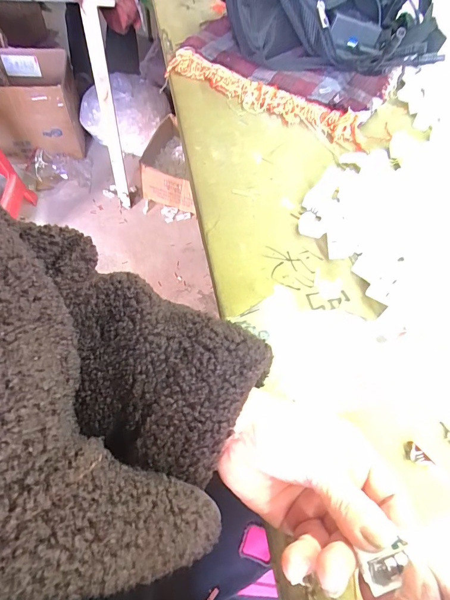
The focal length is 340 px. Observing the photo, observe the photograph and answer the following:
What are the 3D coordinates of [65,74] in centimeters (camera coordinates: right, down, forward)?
(-59.6, -84.1, 127.8)

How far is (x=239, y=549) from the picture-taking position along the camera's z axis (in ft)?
1.02

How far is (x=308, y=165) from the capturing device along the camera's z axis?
1.311ft

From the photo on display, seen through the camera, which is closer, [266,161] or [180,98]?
[266,161]

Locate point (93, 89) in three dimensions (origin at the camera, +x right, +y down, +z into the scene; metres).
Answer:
(-0.516, -0.824, 1.342)

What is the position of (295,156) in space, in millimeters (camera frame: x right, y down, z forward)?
(85, -173, 411)

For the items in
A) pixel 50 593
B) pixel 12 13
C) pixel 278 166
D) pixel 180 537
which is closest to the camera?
pixel 50 593

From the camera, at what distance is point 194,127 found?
0.42 m

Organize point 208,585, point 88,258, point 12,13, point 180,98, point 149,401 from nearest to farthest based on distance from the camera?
point 149,401, point 88,258, point 208,585, point 180,98, point 12,13

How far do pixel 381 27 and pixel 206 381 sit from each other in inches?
21.11

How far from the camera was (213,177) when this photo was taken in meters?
0.38

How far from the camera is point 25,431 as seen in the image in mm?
125

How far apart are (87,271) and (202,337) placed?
0.11m

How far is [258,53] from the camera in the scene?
18.30 inches

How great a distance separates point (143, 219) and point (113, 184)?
0.20 metres

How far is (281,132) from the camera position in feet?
1.43

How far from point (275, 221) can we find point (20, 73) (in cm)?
145.3

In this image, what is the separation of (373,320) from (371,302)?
0.69 inches

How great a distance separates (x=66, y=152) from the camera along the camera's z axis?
4.443ft

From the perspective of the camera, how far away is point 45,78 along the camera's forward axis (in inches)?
50.92

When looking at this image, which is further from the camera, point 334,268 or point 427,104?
point 427,104

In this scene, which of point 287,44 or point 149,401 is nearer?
point 149,401

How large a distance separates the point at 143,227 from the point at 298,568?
1.29 meters
